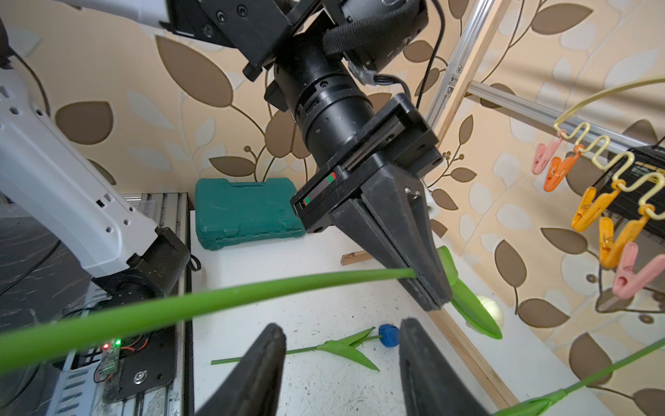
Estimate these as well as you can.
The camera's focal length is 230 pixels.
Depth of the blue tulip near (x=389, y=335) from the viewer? 0.428 meters or so.
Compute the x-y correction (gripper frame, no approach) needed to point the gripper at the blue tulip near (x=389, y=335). It's 0.092 meters to the right and 0.305 meters down.
